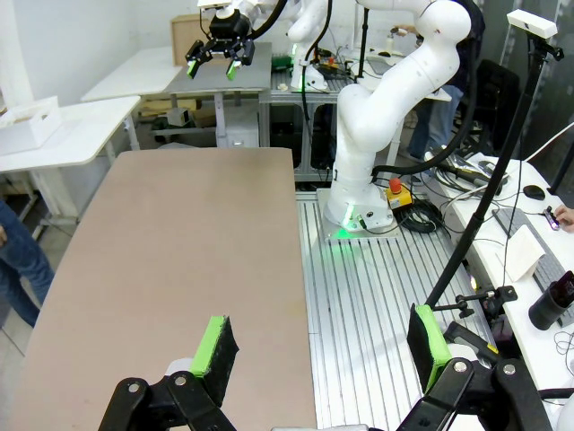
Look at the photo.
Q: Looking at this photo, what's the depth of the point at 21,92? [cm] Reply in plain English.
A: From the viewpoint of this photo, the point at 21,92 is 133.2 cm away.
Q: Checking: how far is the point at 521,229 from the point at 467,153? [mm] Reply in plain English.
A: A straight line from the point at 521,229 to the point at 467,153 would be 538 mm long.
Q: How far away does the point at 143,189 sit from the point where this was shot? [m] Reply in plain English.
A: Along the camera's viewing axis, the point at 143,189 is 0.883 m out.
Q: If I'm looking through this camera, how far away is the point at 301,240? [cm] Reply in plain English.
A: The point at 301,240 sits 96.1 cm from the camera.
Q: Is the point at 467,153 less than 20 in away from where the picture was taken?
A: No.
